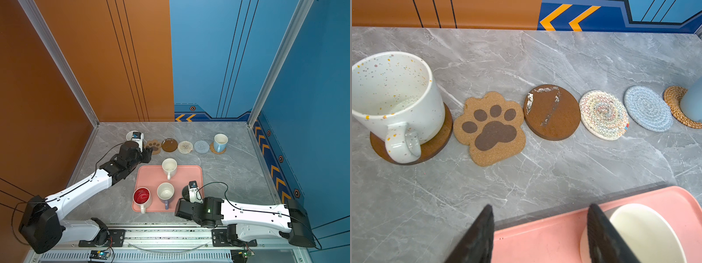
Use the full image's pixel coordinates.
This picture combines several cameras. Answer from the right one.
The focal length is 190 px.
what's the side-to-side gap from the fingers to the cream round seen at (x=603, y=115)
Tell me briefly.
From here, 12.5 cm to the right.
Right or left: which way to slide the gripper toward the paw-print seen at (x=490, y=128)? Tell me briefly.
I'd say left.
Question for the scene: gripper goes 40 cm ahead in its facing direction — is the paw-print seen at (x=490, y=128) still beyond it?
No.
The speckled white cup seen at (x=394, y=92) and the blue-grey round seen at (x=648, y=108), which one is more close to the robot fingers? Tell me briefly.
The speckled white cup — that one's closer.
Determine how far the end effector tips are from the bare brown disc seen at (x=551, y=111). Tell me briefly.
I estimate 26.2 cm.
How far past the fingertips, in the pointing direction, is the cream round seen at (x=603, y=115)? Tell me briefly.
Still 26.6 cm.
